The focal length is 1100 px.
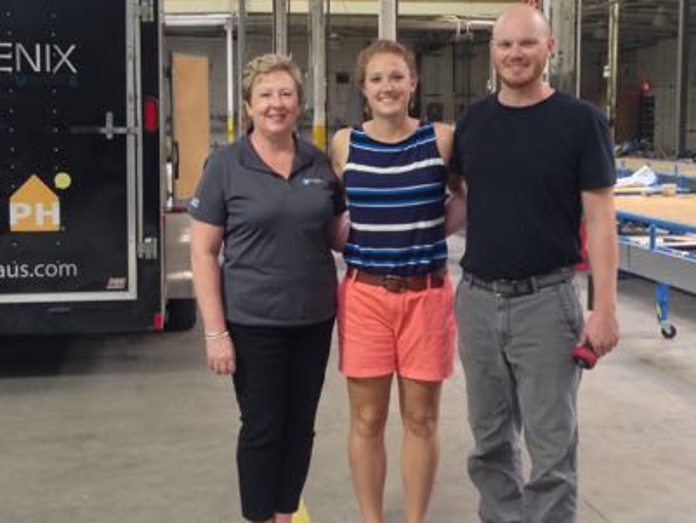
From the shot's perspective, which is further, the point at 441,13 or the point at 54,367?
the point at 441,13

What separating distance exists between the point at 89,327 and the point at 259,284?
2.98 metres

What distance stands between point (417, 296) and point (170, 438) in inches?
92.4

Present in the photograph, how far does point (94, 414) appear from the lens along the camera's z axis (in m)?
5.72

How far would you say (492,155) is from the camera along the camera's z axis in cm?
307

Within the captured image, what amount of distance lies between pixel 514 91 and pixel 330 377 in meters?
3.79

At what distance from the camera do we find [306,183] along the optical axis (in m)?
3.37

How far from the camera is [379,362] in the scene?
3.34 metres

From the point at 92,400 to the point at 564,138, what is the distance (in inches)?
149

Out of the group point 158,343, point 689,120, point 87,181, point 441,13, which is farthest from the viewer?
point 689,120

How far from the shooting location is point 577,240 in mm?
3122

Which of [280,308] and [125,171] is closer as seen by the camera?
[280,308]

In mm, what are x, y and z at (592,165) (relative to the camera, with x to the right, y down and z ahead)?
(665, -260, 2969)

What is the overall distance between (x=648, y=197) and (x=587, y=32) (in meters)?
25.8

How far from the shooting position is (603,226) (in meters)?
2.99

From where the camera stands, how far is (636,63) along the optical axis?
39769 millimetres

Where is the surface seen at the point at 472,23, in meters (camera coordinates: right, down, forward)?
(2.72, -5.17, 23.85)

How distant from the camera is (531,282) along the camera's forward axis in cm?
307

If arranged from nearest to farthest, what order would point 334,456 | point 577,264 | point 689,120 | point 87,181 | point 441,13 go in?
point 577,264, point 334,456, point 87,181, point 441,13, point 689,120

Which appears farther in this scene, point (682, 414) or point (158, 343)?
point (158, 343)

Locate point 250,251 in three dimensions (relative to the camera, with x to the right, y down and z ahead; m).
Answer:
(-0.30, -0.03, 3.35)

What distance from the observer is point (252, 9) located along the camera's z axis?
26.4 m

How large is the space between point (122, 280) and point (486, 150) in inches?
135
